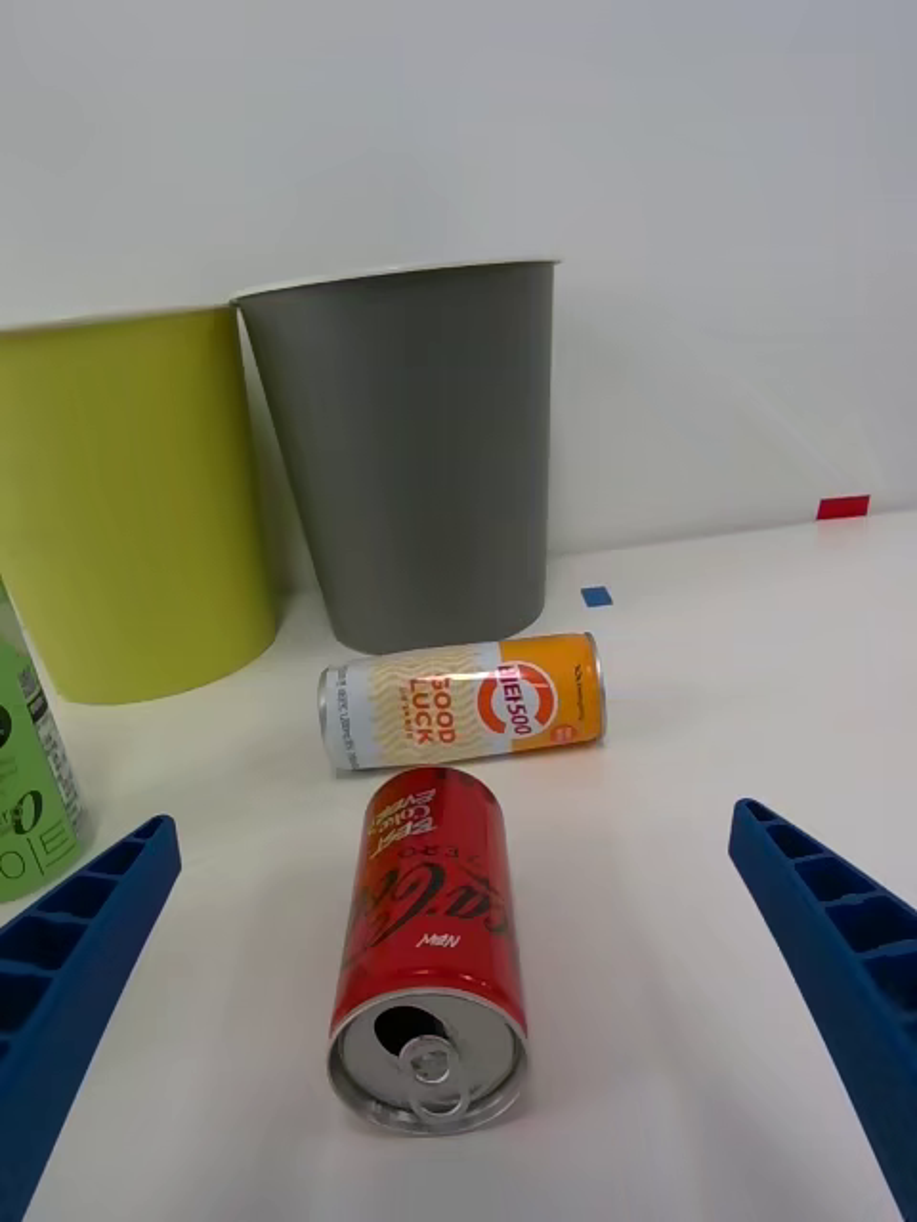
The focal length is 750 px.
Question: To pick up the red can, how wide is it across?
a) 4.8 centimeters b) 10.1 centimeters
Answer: a

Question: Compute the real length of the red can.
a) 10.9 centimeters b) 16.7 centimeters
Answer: a

